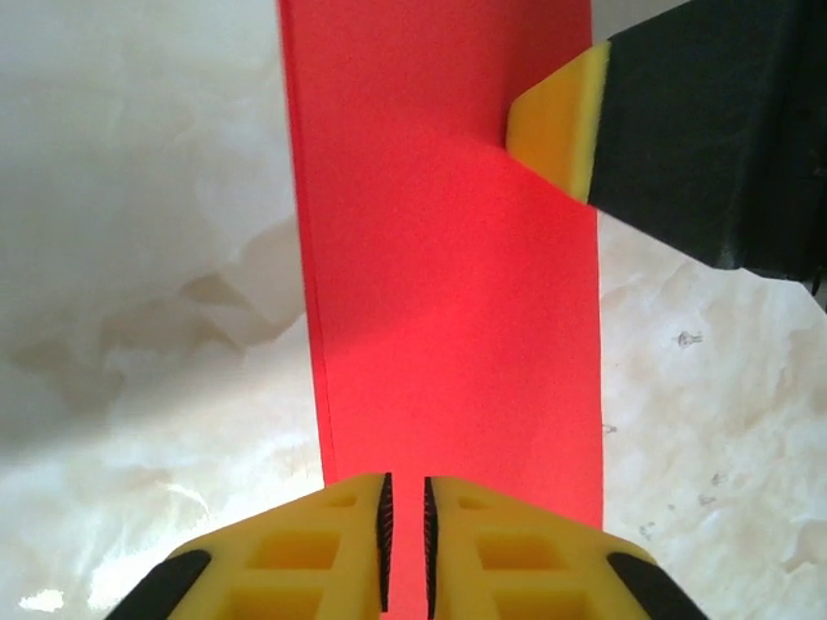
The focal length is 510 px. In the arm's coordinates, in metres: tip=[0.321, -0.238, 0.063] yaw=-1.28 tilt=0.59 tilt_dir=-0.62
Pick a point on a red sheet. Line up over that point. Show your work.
Red sheet: pixel (452, 265)
Going straight down, the gripper lands at: (322, 423)
Gap right in the picture ≈ 0.040 m
Gap up in the picture ≈ 0.042 m
Picture right, in the arm's axes = (cos(yaw), sin(yaw)) = (cos(-1.28), sin(-1.28)) = (0.287, -0.958)
Picture up, in the arm's axes = (-sin(yaw), cos(yaw)) = (0.958, 0.287)
Move = gap right × picture right + gap up × picture up = 0.040 × (0.287, -0.958) + 0.042 × (0.958, 0.287) = (0.052, -0.026) m
Goal = tip + move = (0.321, -0.238) + (0.052, -0.026) = (0.373, -0.264) m
Length of the move = √(0.052² + (-0.026)²) = 0.058 m
Lined up already (within 0.02 m)? 0.058 ≥ 0.02, so no
